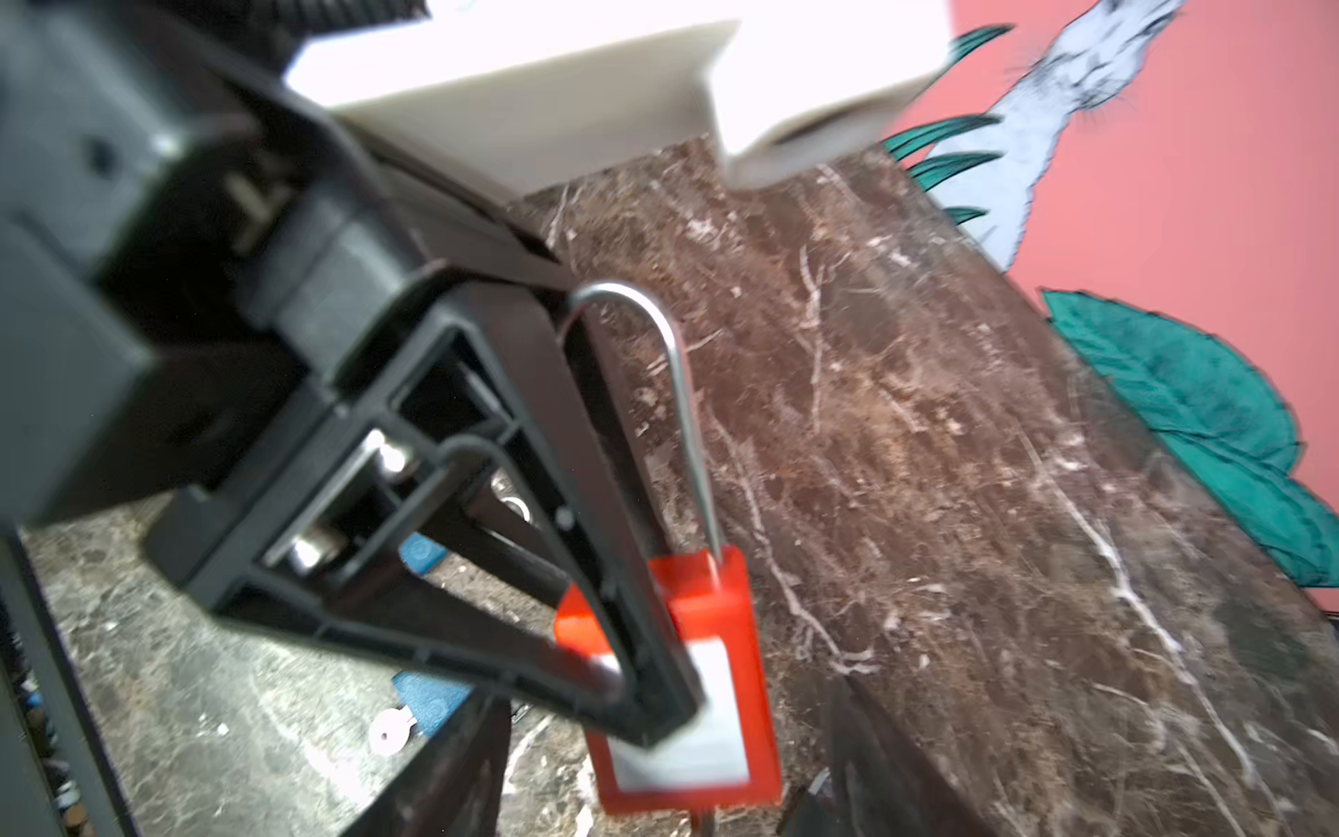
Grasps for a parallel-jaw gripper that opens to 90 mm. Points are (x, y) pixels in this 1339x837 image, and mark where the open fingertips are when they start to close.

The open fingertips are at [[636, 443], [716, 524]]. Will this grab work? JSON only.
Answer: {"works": false, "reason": "finger_hits_object"}

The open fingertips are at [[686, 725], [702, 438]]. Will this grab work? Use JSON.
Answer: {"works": false, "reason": "slips"}

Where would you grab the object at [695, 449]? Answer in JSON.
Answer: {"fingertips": [[625, 503], [723, 464]]}

